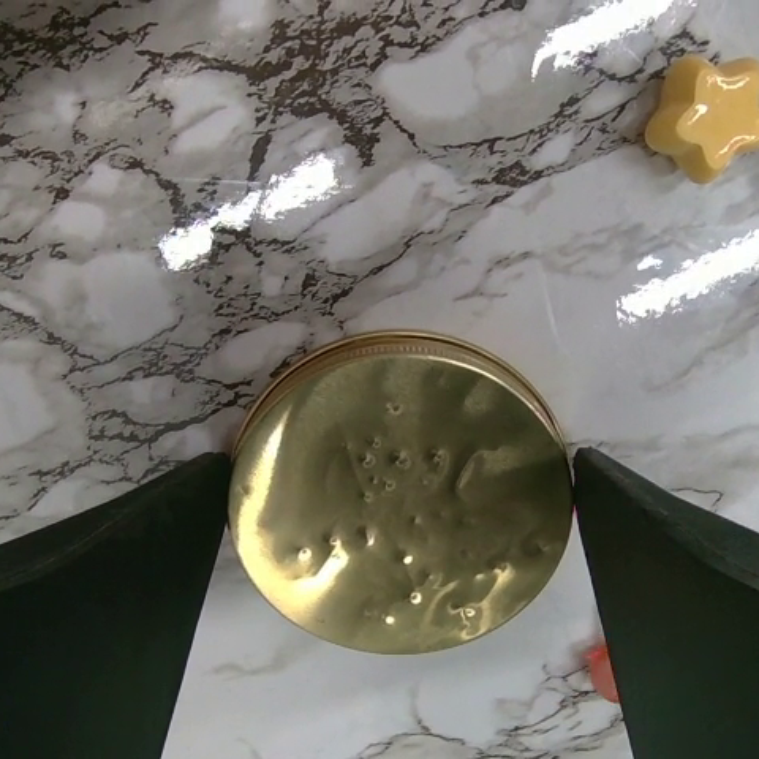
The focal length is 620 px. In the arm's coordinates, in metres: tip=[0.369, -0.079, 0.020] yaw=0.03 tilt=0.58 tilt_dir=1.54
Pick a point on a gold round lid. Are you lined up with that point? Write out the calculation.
Gold round lid: pixel (400, 486)
Going straight down, the gripper lands at: (398, 465)
Offset right in the picture ≈ 0.001 m
Offset up in the picture ≈ 0.001 m
Picture right, in the arm's axes = (cos(yaw), sin(yaw)) = (cos(0.03), sin(0.03)) = (1.000, 0.030)
Picture up, in the arm's axes = (-sin(yaw), cos(yaw)) = (-0.030, 1.000)
Move = offset right × picture right + offset up × picture up = 0.001 × (1.000, 0.030) + 0.001 × (-0.030, 1.000) = (0.001, 0.001) m
Goal = tip + move = (0.369, -0.079) + (0.001, 0.001) = (0.370, -0.078) m
Length of the move = √(0.001² + 0.001²) = 0.001 m
Lined up (within 0.02 m)? 0.001 < 0.02, so yes
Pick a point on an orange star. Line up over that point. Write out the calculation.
Orange star: pixel (710, 119)
Going straight down, the gripper lands at: (398, 465)
Offset right in the picture ≈ 0.061 m
Offset up in the picture ≈ 0.076 m
Picture right, in the arm's axes = (cos(yaw), sin(yaw)) = (cos(0.03), sin(0.03)) = (1.000, 0.030)
Picture up, in the arm's axes = (-sin(yaw), cos(yaw)) = (-0.030, 1.000)
Move = offset right × picture right + offset up × picture up = 0.061 × (1.000, 0.030) + 0.076 × (-0.030, 1.000) = (0.059, 0.078) m
Goal = tip + move = (0.369, -0.079) + (0.059, 0.078) = (0.428, -0.001) m
Length of the move = √(0.059² + 0.078²) = 0.098 m
Already lined up (within 0.02 m)? 0.098 ≥ 0.02, so no
